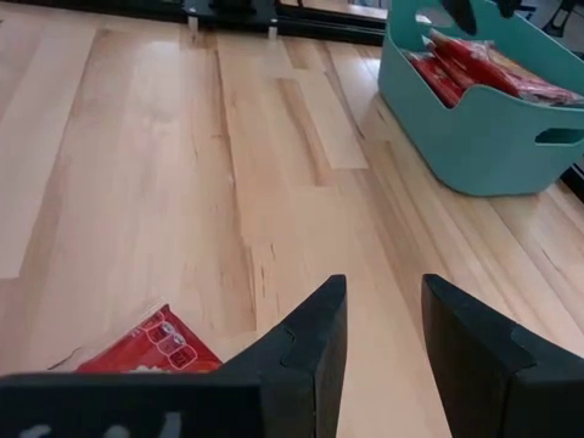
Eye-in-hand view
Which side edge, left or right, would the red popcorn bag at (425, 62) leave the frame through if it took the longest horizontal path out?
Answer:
Left.
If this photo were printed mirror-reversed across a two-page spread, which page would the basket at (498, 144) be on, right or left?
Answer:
Left.
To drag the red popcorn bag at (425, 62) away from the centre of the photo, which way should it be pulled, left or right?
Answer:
Right.
